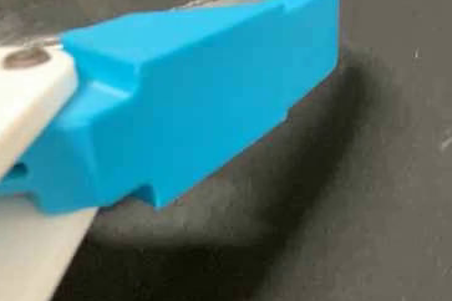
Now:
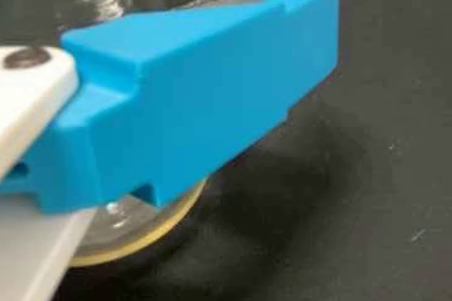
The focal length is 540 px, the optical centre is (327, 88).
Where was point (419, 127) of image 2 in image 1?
[447, 34]
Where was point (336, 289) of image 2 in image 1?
[351, 201]
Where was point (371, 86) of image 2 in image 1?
out of view
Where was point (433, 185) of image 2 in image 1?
out of view
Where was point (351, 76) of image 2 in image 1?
out of view
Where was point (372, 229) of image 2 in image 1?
[393, 140]
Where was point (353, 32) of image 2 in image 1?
out of view
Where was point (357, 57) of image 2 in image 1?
out of view
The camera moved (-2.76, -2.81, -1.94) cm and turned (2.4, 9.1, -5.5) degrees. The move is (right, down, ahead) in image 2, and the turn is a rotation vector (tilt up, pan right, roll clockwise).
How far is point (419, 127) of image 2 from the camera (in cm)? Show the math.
Match in image 1: (447, 34)
Lens distortion: small
With the camera's turn undone = (447, 34) rotated by (-2.4, -9.1, 5.5) degrees = (363, 65)
Shift in y = 65 - 127 = -62 px
Pixels from centre = 65 - 88 = -23 px
Depth = (focal length · move down - pixels from centre · move ahead) / shift = (540 · (-2.81) - (-23) · (-1.94)) / (-62) = (-1517.4 - 44.62) / (-62) = -1562.02 / (-62) = 25.2 cm
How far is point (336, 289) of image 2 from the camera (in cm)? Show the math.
Match in image 1: (351, 201)
Lens distortion: small
With the camera's turn undone = (351, 201) rotated by (-2.4, -9.1, 5.5) degrees = (253, 223)
Shift in x = 253 - 336 = -83 px
Pixels from centre = 253 - 327 = -74 px
Depth = (focal length · move right - pixels from centre · move ahead) / shift = (540 · (-2.76) - (-74) · (-1.94)) / (-83) = (-1490.4 - 143.56) / (-83) = -1633.96 / (-83) = 19.7 cm
